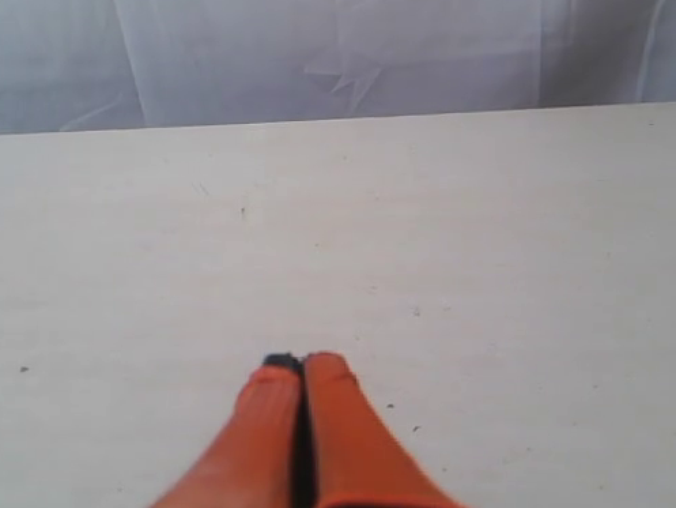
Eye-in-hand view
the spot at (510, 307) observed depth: 42.4 cm.
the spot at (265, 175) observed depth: 58.2 cm.
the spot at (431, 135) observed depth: 63.3 cm.
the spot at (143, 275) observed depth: 46.8 cm.
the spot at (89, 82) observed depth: 78.0 cm.
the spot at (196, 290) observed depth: 45.1 cm.
